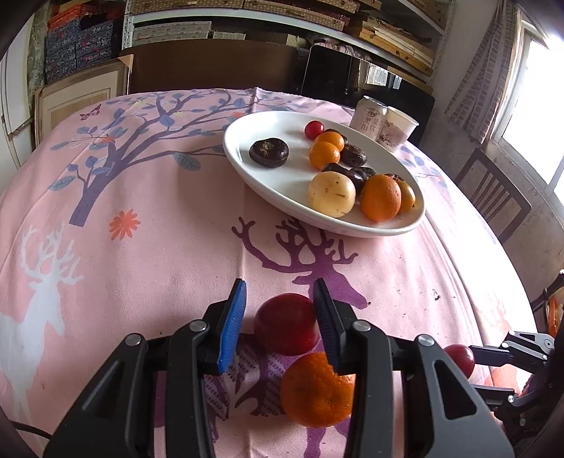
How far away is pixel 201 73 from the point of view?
31.55 inches

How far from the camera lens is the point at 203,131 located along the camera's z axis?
0.291 metres

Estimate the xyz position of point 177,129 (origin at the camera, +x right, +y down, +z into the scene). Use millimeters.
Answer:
(-160, -154, 284)

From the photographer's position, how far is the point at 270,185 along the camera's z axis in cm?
21.9

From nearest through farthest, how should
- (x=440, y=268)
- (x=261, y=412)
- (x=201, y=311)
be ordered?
(x=261, y=412), (x=201, y=311), (x=440, y=268)

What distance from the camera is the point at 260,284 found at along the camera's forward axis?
0.153 meters

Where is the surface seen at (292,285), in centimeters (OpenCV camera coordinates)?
(0.8, 4.2, 15.9)

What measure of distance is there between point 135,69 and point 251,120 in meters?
0.980

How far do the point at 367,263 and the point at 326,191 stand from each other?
0.246ft

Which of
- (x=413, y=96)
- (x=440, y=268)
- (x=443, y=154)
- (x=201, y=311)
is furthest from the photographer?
(x=443, y=154)

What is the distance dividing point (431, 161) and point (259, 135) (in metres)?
0.420

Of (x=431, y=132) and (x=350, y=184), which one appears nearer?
(x=350, y=184)

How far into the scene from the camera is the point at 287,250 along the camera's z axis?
0.585ft

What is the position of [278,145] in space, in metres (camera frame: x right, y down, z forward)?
(-0.003, -0.096, 0.239)

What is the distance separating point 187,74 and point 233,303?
3.682ft

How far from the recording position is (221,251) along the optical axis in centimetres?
16.3

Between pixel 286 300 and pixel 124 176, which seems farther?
pixel 124 176

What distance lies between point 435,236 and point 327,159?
0.178 meters

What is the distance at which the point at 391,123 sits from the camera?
1.198ft

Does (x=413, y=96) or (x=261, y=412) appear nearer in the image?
(x=261, y=412)

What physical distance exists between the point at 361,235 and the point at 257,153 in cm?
14.0

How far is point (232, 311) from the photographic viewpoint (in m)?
0.088

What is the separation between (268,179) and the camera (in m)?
0.225
